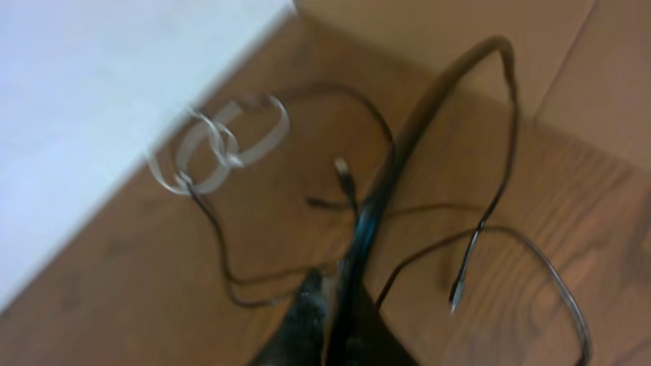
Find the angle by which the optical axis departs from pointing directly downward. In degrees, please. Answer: 28
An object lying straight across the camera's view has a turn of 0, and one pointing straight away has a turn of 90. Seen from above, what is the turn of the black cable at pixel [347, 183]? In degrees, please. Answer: 73
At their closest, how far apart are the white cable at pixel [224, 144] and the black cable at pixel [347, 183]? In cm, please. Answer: 9
